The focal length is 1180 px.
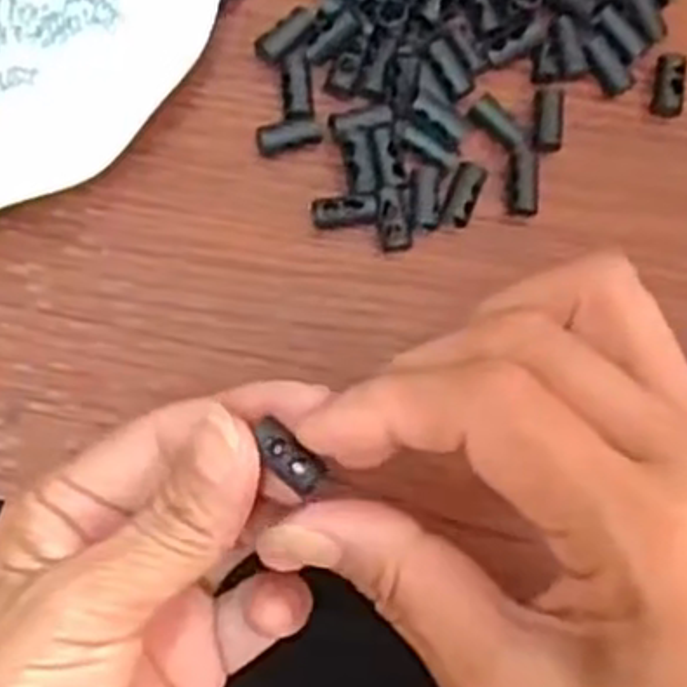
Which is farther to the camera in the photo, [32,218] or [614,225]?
[614,225]

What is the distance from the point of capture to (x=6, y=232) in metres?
0.34

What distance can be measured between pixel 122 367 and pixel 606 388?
0.15 meters

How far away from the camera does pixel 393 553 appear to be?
0.25 m

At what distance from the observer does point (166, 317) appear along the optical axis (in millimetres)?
345

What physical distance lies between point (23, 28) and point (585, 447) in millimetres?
211

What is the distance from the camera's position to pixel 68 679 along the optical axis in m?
0.24

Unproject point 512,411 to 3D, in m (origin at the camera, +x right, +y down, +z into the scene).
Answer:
(0.032, 0.013, 0.228)

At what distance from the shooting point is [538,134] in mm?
363

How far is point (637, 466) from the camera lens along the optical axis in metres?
0.22

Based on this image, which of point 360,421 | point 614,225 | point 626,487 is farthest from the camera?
point 614,225

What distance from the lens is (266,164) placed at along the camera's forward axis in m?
0.35

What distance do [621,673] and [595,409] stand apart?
0.170 feet

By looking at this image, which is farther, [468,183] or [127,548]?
[468,183]

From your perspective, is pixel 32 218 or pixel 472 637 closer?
pixel 472 637

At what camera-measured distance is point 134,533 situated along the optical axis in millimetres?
256

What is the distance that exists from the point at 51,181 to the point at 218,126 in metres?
0.06

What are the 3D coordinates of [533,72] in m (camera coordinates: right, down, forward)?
(0.057, -0.083, 0.370)

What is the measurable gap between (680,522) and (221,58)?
8.15 inches

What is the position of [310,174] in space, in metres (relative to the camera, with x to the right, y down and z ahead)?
(-0.010, -0.050, 0.353)

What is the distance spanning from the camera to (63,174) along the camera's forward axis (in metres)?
0.32

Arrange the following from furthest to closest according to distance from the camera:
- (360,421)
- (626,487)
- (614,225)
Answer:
(614,225), (360,421), (626,487)
